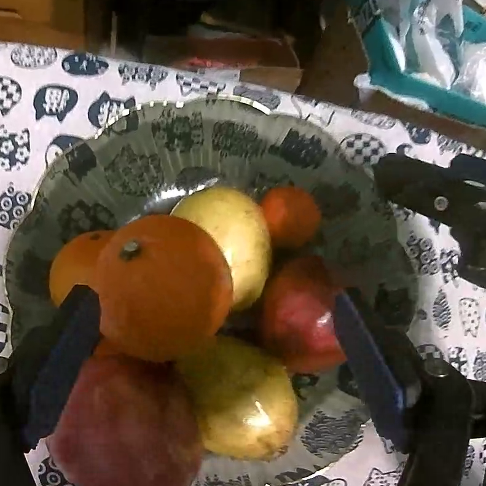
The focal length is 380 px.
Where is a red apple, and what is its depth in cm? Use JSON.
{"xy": [297, 303], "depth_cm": 18.2}
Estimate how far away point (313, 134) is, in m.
0.309
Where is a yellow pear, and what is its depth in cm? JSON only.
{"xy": [228, 214], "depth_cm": 20.0}
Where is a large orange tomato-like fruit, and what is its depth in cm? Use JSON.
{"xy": [163, 284], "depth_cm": 13.6}
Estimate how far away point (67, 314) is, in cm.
9.4
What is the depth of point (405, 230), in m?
0.270
